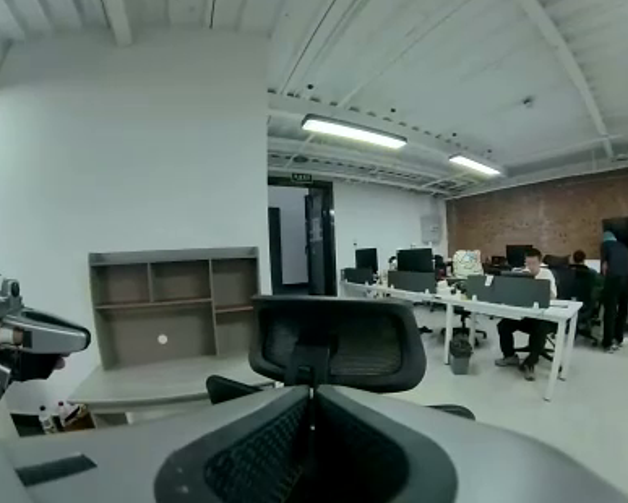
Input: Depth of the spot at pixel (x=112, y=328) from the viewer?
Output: 1.10 m
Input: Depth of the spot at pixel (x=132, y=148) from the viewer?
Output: 1.19 m
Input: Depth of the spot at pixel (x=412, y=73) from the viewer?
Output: 2.02 m
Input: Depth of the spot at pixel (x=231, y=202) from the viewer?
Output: 1.41 m
